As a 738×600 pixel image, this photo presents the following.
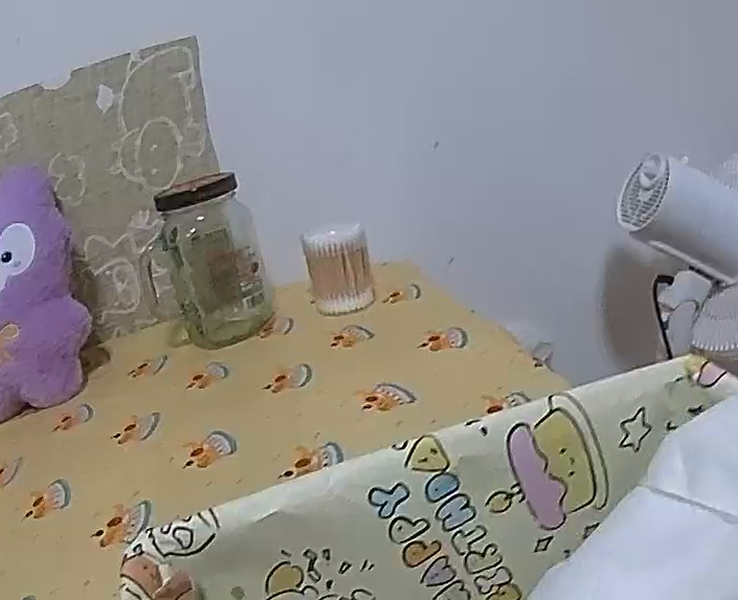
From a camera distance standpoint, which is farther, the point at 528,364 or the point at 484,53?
the point at 484,53

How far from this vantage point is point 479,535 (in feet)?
0.61

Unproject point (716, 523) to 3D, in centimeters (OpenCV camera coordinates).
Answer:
(8.0, 4.8, 12.5)

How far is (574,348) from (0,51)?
2.510 ft

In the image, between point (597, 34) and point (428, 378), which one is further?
point (597, 34)

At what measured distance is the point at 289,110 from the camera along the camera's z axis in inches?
25.08

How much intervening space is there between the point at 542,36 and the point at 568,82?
0.214 feet

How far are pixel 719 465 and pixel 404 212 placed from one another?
1.922ft

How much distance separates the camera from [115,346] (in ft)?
2.04

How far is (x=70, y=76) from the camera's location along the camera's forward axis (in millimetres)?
560

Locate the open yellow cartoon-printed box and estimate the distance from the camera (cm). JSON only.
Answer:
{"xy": [397, 539], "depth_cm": 17.6}

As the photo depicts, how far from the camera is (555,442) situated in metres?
0.19

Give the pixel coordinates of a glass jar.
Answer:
[219, 267]

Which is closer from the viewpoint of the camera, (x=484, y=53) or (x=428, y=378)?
(x=428, y=378)

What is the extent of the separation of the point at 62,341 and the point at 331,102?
34.5 centimetres

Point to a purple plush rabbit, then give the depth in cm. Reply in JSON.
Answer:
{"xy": [15, 298], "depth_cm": 50.2}

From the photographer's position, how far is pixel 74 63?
557 mm

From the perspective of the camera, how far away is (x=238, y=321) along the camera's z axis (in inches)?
21.78

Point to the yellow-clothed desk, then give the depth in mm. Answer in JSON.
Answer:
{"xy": [229, 414], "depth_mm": 435}

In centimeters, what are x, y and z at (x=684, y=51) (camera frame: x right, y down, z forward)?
(39.1, -35.2, 73.8)

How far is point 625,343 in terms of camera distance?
0.85 m
